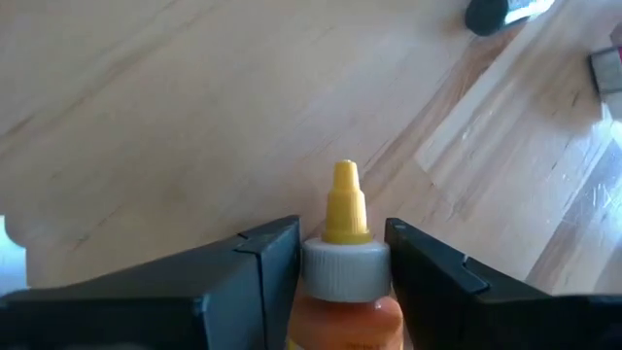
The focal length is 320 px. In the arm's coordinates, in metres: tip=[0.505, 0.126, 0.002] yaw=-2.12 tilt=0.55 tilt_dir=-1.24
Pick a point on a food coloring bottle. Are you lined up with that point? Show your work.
Food coloring bottle: at (342, 291)
Where the gripper would land: (346, 230)
Error right in the image ≈ -0.012 m
Error up in the image ≈ -0.013 m
Image right, in the arm's axes = (cos(yaw), sin(yaw)) = (cos(-2.12), sin(-2.12)) = (-0.522, -0.853)
Image up, in the arm's axes = (-sin(yaw), cos(yaw)) = (0.853, -0.522)
Move = error right × image right + error up × image up = -0.012 × (-0.522, -0.853) + (-0.013) × (0.853, -0.522) = (-0.005, 0.017) m
Goal = tip + move = (0.505, 0.126) + (-0.005, 0.017) = (0.500, 0.143) m
Distance to move = √((-0.005)² + 0.017²) = 0.018 m
Lined up (within 0.02 m)? 0.018 < 0.02, so yes
